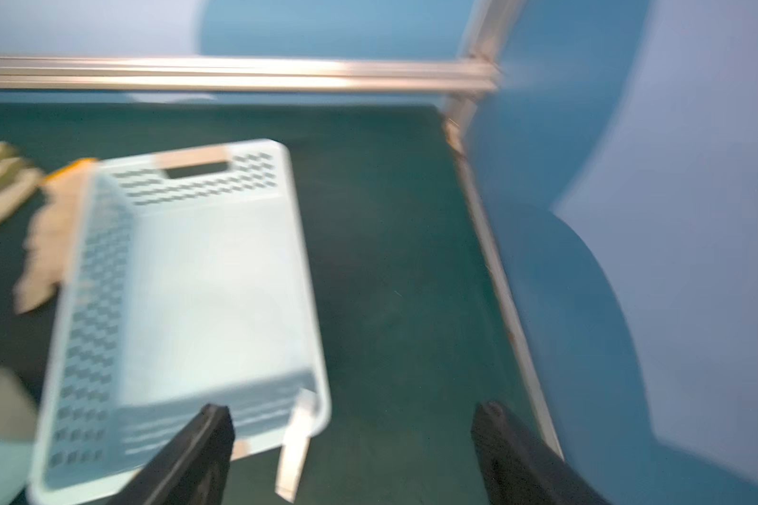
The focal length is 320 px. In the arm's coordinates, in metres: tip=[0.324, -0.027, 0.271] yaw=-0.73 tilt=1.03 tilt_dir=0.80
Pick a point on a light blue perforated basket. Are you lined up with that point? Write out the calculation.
Light blue perforated basket: pixel (186, 324)
Going straight down, the gripper lands at: (329, 447)
Offset right in the picture: about -0.165 m
Offset up in the picture: about 0.108 m
Picture right, in the arm's axes = (cos(yaw), sin(yaw)) = (cos(-0.73), sin(-0.73)) = (0.745, -0.667)
Picture up, in the arm's axes = (-sin(yaw), cos(yaw)) = (0.667, 0.745)
Move = offset right * picture right + offset up * picture up = -0.165 * (0.745, -0.667) + 0.108 * (0.667, 0.745) = (-0.051, 0.191) m
Target = tip + move = (0.324, -0.027) + (-0.051, 0.191) = (0.273, 0.164) m
Length of the move = sqrt((-0.051)^2 + 0.191^2) = 0.198 m
Lined up (within 0.02 m)? 0.198 >= 0.02, so no
